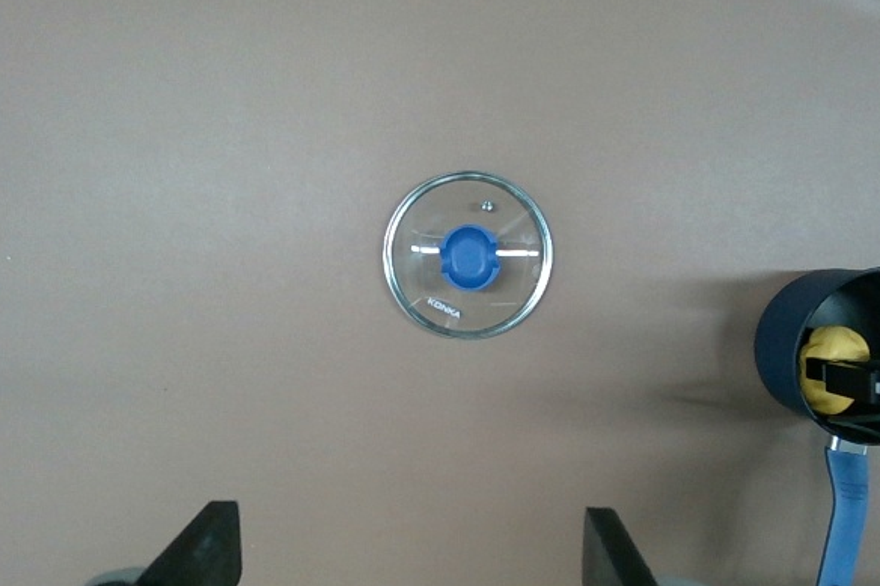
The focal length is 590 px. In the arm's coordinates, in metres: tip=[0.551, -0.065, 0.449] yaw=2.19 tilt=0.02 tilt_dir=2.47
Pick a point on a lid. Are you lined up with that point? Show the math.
Lid: pixel (466, 238)
Going straight down, the gripper lands at: (432, 343)
Offset right in the image ≈ 0.035 m
Offset up in the image ≈ 0.105 m
Image right, in the arm's axes = (cos(yaw), sin(yaw)) = (cos(2.19), sin(2.19)) = (-0.580, 0.814)
Image up, in the arm's axes = (-sin(yaw), cos(yaw)) = (-0.814, -0.580)
Move = offset right × image right + offset up × image up = 0.035 × (-0.580, 0.814) + 0.105 × (-0.814, -0.580) = (-0.106, -0.032) m
New position = tip + move = (0.551, -0.065) + (-0.106, -0.032) = (0.445, -0.097) m
Length of the move = √((-0.106)² + (-0.032)²) = 0.111 m
Lined up (within 0.02 m)? 0.111 ≥ 0.02, so no
